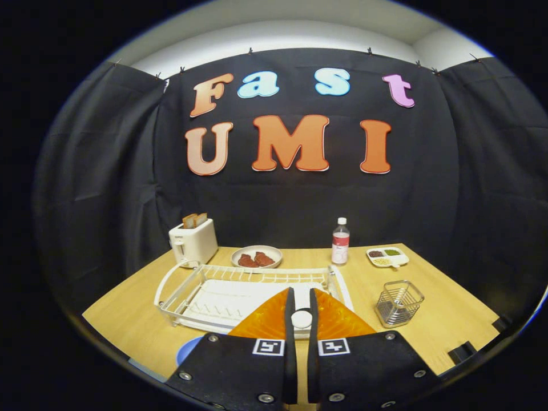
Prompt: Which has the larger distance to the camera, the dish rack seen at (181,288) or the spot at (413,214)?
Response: The spot at (413,214)

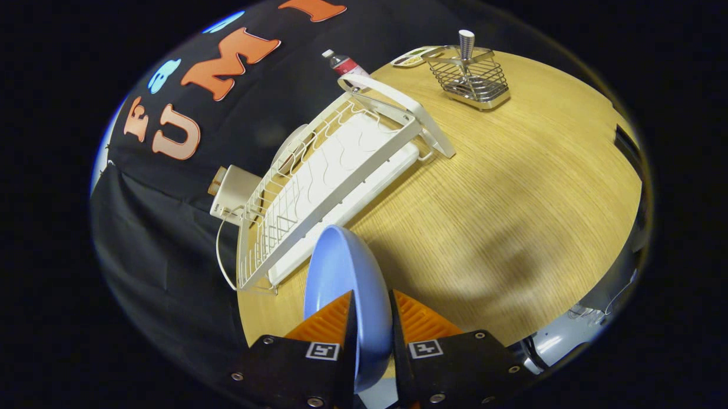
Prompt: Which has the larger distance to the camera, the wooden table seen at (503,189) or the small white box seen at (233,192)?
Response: The small white box

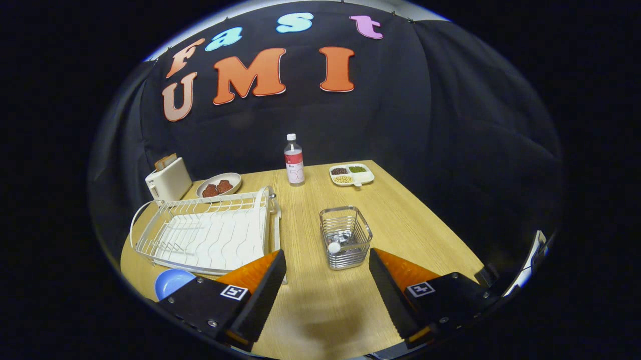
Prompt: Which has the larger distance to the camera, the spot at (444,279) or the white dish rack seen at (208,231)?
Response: The white dish rack seen at (208,231)

